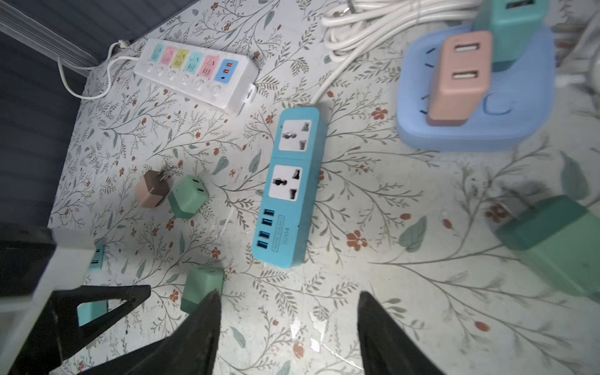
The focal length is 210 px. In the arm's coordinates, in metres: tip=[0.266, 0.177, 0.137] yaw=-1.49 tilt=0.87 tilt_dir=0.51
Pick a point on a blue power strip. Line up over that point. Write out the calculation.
Blue power strip: pixel (280, 240)
Going straight down, the gripper lands at: (345, 275)
Offset right in the image ≈ -0.055 m
Offset up in the image ≈ 0.032 m
Image right, in the arm's axes = (cos(yaw), sin(yaw)) = (cos(-1.49), sin(-1.49)) = (0.081, -0.997)
Image up, in the arm's axes = (-sin(yaw), cos(yaw)) = (0.997, 0.081)
Move = offset right × image right + offset up × image up = -0.055 × (0.081, -0.997) + 0.032 × (0.997, 0.081) = (0.027, 0.057) m
Goal = tip + move = (0.266, 0.177) + (0.027, 0.057) = (0.293, 0.234) m
Distance to move = √(0.027² + 0.057²) = 0.063 m
Lined up before the move (within 0.02 m)? 0.063 ≥ 0.02, so no
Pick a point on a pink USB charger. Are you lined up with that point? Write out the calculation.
Pink USB charger: pixel (461, 78)
Going straight down, the gripper lands at: (345, 275)
Offset right in the image ≈ 0.097 m
Offset up in the image ≈ 0.115 m
Image right, in the arm's axes = (cos(yaw), sin(yaw)) = (cos(-1.49), sin(-1.49)) = (0.081, -0.997)
Image up, in the arm's axes = (-sin(yaw), cos(yaw)) = (0.997, 0.081)
Move = offset right × image right + offset up × image up = 0.097 × (0.081, -0.997) + 0.115 × (0.997, 0.081) = (0.123, -0.087) m
Goal = tip + move = (0.266, 0.177) + (0.123, -0.087) = (0.389, 0.090) m
Distance to move = √(0.123² + (-0.087)²) = 0.151 m
Lined up (within 0.02 m)? 0.151 ≥ 0.02, so no
